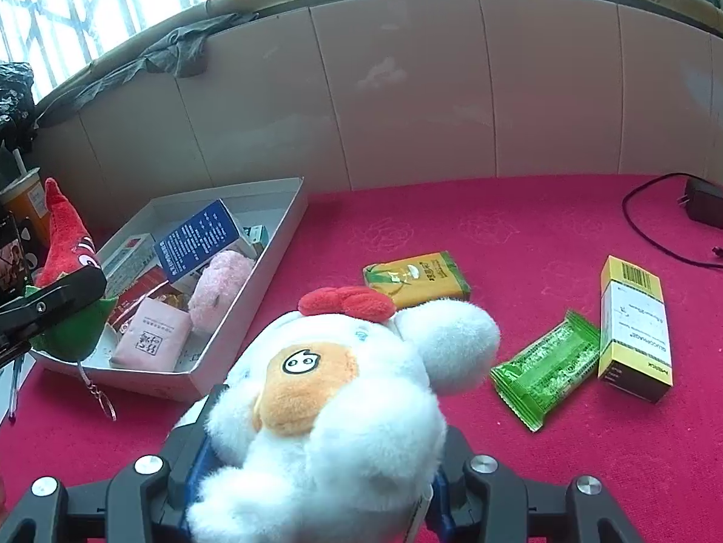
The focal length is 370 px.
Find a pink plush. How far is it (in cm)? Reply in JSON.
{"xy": [222, 288], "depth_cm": 29.2}
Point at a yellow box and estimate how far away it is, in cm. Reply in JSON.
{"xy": [635, 327], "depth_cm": 18.3}
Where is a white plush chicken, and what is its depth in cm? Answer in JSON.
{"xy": [338, 429], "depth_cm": 6.7}
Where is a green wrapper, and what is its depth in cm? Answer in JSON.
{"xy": [545, 370], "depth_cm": 20.5}
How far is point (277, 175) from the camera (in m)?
0.495
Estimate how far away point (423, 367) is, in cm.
9.6
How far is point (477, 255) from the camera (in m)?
0.327
